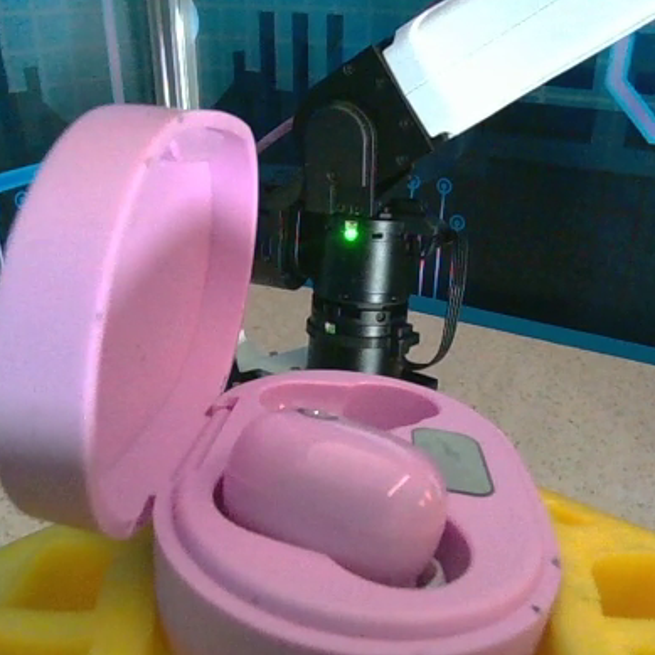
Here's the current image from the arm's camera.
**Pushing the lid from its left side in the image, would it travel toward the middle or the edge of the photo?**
the middle

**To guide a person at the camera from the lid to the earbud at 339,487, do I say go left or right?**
right

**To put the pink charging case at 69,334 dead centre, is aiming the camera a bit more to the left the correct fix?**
yes

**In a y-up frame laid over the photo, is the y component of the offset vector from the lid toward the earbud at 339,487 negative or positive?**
negative

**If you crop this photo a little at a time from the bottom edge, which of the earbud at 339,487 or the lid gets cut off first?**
the earbud

